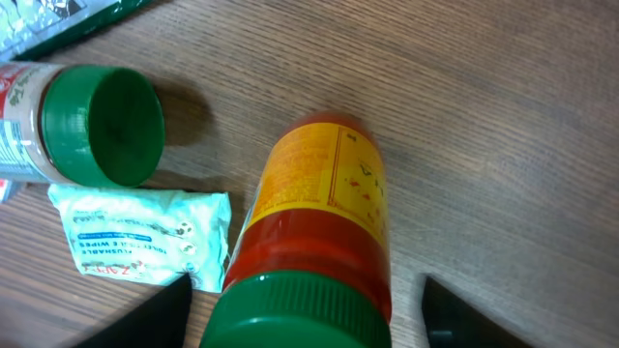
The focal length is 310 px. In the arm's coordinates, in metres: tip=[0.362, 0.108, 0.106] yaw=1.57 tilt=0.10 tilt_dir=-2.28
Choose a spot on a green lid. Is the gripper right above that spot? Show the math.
Green lid: pixel (288, 308)
Where the gripper would land: (305, 288)
Offset right in the image: about -0.002 m
Offset up in the image: about 0.009 m (as if seen from straight overhead; perspective puts the point's pixel below the landing spot)
Image right, in the arm's axes = (cos(yaw), sin(yaw)) = (cos(1.57), sin(1.57)) = (0.001, 1.000)
Image up, in the arm's axes = (-sin(yaw), cos(yaw)) = (-1.000, 0.001)
Move = offset right * image right + offset up * image up = -0.002 * (0.001, 1.000) + 0.009 * (-1.000, 0.001) = (-0.009, -0.002) m
Target = tip + move = (0.362, 0.108) + (-0.009, -0.002) = (0.353, 0.106) m
Distance to move = sqrt((-0.009)^2 + (-0.002)^2) = 0.009 m
Lined up (within 0.02 m)? 0.009 < 0.02, so yes
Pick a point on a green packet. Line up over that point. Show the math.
Green packet: pixel (44, 24)
Where the gripper would land: (305, 288)
Offset right in the image: about -0.161 m
Offset up in the image: about 0.083 m
Image right, in the arm's axes = (cos(yaw), sin(yaw)) = (cos(1.57), sin(1.57)) = (0.001, 1.000)
Image up, in the arm's axes = (-sin(yaw), cos(yaw)) = (-1.000, 0.001)
Move = offset right * image right + offset up * image up = -0.161 * (0.001, 1.000) + 0.083 * (-1.000, 0.001) = (-0.083, -0.161) m
Target = tip + move = (0.362, 0.108) + (-0.083, -0.161) = (0.279, -0.053) m
Distance to move = sqrt((-0.083)^2 + (-0.161)^2) = 0.181 m
Lined up to begin with (within 0.02 m)? 0.181 >= 0.02, so no
